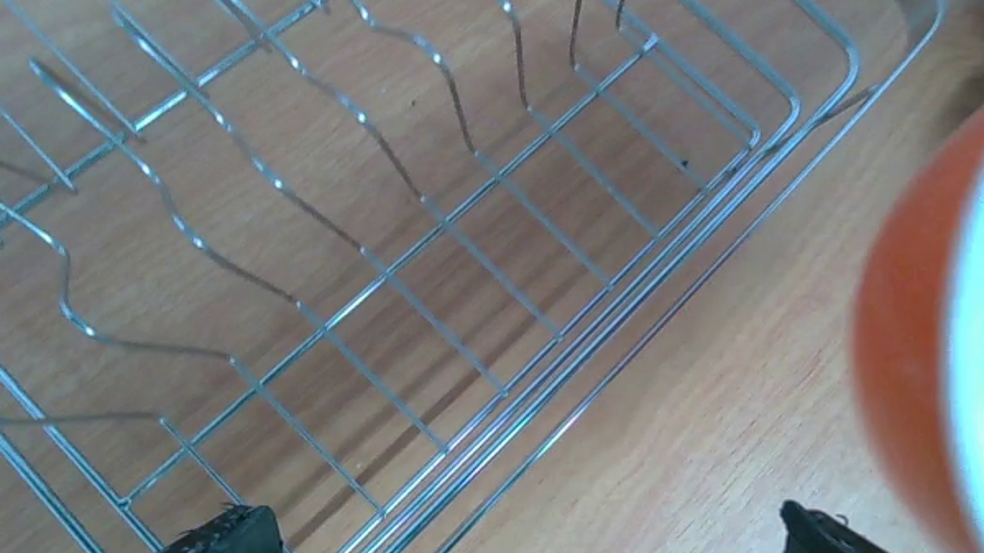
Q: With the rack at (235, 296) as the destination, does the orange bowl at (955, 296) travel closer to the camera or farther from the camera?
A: farther
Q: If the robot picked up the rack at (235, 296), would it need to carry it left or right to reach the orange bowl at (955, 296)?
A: right
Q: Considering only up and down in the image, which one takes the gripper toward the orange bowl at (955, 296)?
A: up
